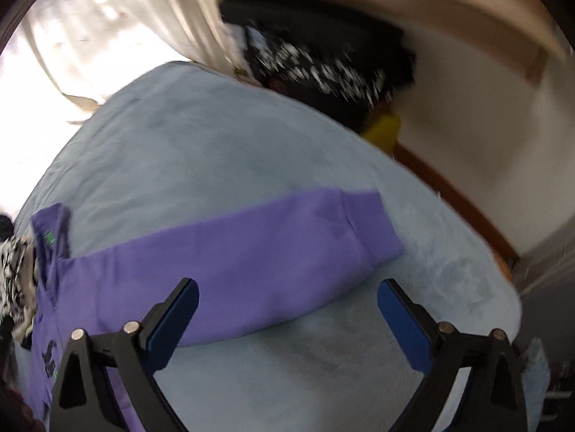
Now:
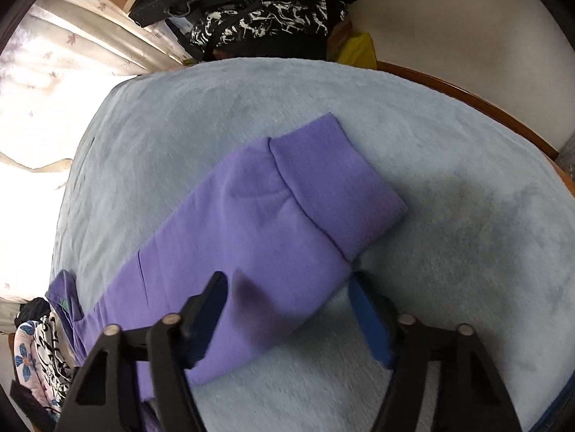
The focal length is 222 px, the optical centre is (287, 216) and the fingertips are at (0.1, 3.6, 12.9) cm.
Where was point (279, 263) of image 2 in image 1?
[342, 260]
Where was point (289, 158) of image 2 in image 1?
[353, 208]
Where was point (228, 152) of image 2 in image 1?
[306, 185]
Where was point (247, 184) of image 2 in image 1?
[328, 212]
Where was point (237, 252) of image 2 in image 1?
[315, 249]
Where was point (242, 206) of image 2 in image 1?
[324, 223]
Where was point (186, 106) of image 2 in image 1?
[270, 132]
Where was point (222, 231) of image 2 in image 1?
[302, 234]
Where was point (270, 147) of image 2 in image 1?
[342, 196]
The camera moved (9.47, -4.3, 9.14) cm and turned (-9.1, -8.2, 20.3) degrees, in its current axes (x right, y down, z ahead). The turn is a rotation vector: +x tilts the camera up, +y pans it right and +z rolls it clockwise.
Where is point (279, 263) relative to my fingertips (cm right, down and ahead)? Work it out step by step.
In image 1: (342, 260)
Lens distortion: small
Corrected for the turn = (342, 260) rotated by (9.1, 8.2, -20.3) degrees = (382, 198)
Shift in x = 382 - 279 = 103 px
Pixels from centre = 382 - 287 = 95 px
Depth = (focal length * move right - pixels from centre * move ahead) / shift = (222 * 9.47 - 95 * 9.14) / 103 = (2102.34 - 868.3) / 103 = 1234.04 / 103 = 12.0 cm
Right of the camera = (x - centre x) * depth / focal length = (279 - 287) * 12.0 / 222 = -0.4 cm
Down from the camera = (y - centre y) * depth / focal length = (263 - 216) * 12.0 / 222 = 2.5 cm
From the fingertips = (right, down, depth) - fingertips = (-0.4, 2.5, 12.0) - (0.1, 3.6, 12.9) = (-0.5, -1.1, -0.9) cm
Between the fingers? maybe
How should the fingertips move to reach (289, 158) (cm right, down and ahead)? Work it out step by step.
In image 1: (353, 208)
Lens distortion: small
Corrected for the turn = (353, 208) rotated by (9.1, 8.2, -20.3) degrees = (377, 141)
Shift in x = 377 - 289 = 88 px
Pixels from centre = 377 - 287 = 90 px
Depth = (focal length * move right - pixels from centre * move ahead) / shift = (222 * 9.47 - 90 * 9.14) / 88 = (2102.34 - 822.6) / 88 = 1279.74 / 88 = 14.5 cm
Right of the camera = (x - centre x) * depth / focal length = (289 - 287) * 14.5 / 222 = 0.1 cm
Down from the camera = (y - centre y) * depth / focal length = (158 - 216) * 14.5 / 222 = -3.8 cm
From the fingertips = (right, down, depth) - fingertips = (0.1, -3.8, 14.5) - (0.1, 3.6, 12.9) = (0.0, -7.4, 1.6) cm
Between the fingers? no
